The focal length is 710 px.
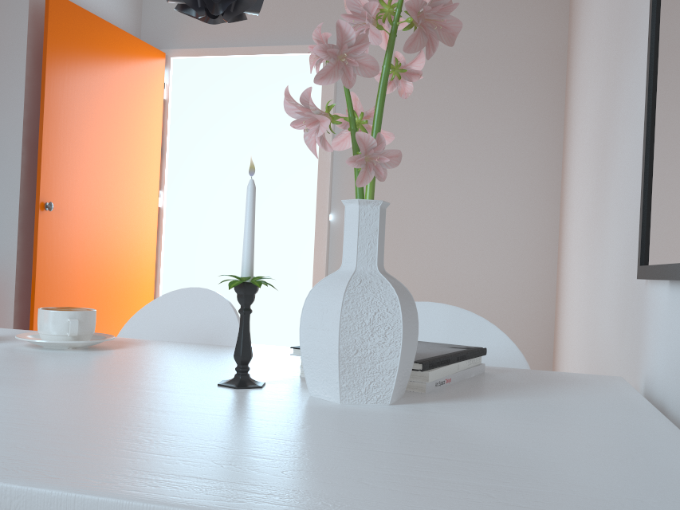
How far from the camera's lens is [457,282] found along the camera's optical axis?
11.3 ft

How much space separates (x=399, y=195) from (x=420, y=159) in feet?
0.67

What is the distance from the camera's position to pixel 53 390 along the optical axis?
0.81m

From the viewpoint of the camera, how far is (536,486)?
530 mm

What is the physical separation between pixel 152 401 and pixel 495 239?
281 cm

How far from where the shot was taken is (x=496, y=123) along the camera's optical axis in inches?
135

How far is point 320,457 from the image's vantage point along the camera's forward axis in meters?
0.58

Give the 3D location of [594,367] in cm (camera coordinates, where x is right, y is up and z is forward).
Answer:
(63, -28, 176)

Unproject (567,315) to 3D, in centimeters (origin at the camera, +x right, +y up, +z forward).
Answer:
(85, -23, 264)

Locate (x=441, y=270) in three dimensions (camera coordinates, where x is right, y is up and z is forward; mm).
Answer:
(496, -76, 3462)

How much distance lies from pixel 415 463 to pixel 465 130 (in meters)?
3.03

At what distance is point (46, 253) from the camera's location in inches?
117

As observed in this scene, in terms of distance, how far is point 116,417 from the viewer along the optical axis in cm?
69

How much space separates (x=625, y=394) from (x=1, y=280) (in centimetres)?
271

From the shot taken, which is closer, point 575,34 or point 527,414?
point 527,414

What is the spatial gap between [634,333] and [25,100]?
2.67 m

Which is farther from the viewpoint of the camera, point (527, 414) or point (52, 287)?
point (52, 287)

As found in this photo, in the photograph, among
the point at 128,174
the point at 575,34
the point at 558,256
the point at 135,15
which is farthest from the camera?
the point at 135,15

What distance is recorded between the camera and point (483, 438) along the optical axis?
68 cm

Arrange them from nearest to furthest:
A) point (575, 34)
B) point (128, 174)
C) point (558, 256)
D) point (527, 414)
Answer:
point (527, 414) → point (575, 34) → point (558, 256) → point (128, 174)

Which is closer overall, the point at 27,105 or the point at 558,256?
the point at 27,105

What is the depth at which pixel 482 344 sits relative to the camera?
1.31m

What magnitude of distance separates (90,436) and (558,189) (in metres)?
3.04
